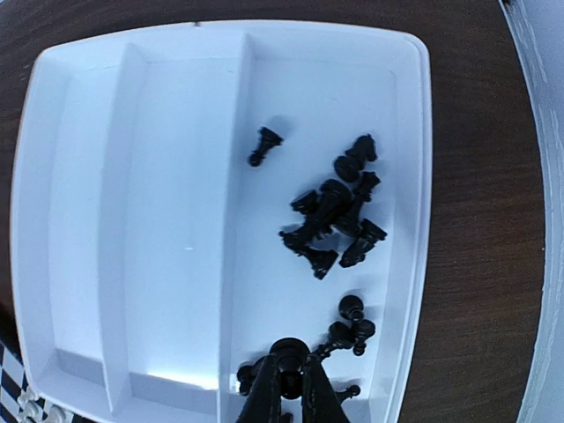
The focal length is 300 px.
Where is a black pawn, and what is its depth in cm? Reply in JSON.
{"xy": [270, 138], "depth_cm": 17.3}
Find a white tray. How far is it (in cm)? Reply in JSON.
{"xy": [157, 279], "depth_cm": 18.3}
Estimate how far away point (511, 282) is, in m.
0.180
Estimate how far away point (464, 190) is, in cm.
18.2
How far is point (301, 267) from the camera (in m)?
0.180
